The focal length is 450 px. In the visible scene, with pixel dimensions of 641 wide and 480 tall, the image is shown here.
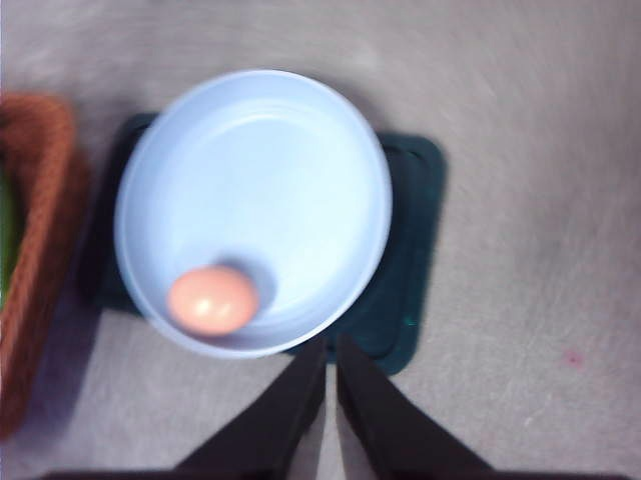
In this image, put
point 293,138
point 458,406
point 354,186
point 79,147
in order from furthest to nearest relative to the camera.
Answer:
point 79,147 > point 293,138 > point 354,186 > point 458,406

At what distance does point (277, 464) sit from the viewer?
66 millimetres

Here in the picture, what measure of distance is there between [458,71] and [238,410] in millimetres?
283

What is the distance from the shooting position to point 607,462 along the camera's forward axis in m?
0.253

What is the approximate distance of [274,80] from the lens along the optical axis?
0.318 metres

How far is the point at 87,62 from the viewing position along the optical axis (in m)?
0.417

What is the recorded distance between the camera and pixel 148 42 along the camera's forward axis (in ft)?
1.319

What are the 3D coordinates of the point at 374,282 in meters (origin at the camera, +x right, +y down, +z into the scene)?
(0.030, 0.029, 0.302)

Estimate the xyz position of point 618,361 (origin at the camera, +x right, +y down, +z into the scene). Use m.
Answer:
(0.166, 0.071, 0.261)

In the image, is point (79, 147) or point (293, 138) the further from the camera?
point (79, 147)

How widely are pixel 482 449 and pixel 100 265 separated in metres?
0.306

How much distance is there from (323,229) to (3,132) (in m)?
0.285

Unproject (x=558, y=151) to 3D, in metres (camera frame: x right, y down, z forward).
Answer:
(0.147, -0.056, 0.293)

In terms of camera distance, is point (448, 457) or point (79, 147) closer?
point (448, 457)

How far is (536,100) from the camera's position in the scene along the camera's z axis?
303 millimetres

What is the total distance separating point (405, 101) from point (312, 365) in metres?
0.266

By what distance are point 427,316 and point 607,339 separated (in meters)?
0.103

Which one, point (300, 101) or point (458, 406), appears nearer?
point (458, 406)

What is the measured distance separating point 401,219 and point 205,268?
0.134 meters

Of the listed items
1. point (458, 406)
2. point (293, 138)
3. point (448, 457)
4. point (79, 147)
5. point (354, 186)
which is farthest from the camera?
point (79, 147)

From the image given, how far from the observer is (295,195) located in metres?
0.323

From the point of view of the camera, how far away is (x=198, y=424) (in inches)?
12.57

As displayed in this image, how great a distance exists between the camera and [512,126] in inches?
11.96
